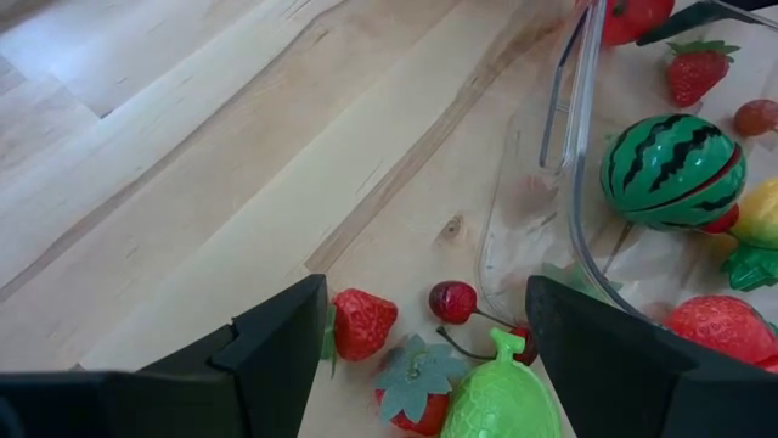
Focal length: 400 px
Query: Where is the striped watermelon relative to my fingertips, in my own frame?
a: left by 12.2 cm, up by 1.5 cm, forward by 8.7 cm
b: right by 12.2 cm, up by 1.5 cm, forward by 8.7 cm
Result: b
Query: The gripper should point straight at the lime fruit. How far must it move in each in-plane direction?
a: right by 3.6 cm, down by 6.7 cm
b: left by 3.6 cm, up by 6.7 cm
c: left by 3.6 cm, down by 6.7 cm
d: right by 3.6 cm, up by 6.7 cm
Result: a
